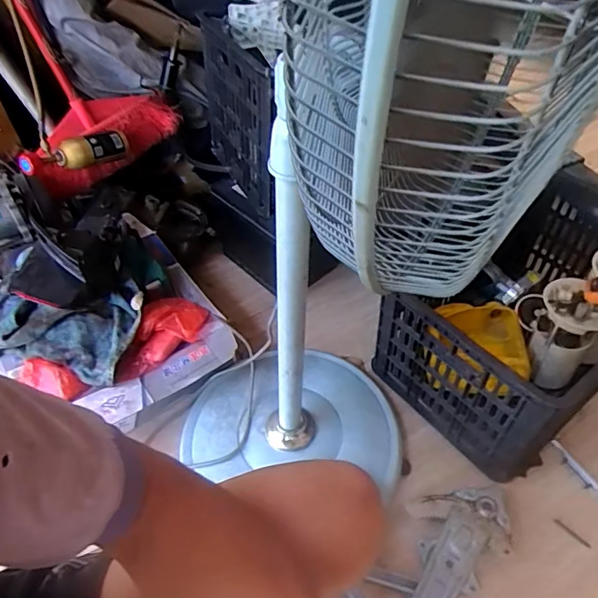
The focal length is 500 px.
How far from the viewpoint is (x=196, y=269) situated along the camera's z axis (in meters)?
1.184

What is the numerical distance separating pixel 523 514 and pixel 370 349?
1.297 ft

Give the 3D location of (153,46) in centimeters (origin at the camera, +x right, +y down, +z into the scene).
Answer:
(-32.8, -56.8, 112.0)

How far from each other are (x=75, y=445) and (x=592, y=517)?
82.6 centimetres

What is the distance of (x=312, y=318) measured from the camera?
43.89 inches

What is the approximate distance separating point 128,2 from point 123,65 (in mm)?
139

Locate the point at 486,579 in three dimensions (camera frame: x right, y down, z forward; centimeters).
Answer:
(27.1, 40.6, 72.1)

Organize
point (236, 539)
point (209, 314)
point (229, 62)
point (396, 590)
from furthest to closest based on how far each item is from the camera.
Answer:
point (209, 314)
point (229, 62)
point (396, 590)
point (236, 539)

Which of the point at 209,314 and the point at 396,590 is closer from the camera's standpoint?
the point at 396,590

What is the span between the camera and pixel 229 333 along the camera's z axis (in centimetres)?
91.1

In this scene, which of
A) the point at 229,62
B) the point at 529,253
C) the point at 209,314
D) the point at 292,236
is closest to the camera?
the point at 292,236

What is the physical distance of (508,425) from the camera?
2.444 feet

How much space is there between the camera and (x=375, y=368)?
1007mm

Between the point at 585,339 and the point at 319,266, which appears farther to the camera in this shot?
the point at 319,266

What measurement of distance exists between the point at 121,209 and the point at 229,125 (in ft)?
1.048

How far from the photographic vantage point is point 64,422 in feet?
0.945

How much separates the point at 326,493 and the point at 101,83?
1060 millimetres

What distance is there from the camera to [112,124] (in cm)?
103.2

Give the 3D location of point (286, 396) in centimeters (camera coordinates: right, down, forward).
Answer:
(-2.0, 14.7, 75.4)

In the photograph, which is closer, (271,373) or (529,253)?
(271,373)

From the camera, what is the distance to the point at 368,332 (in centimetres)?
105.4

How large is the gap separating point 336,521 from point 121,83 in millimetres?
1074

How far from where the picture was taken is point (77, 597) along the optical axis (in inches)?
17.31
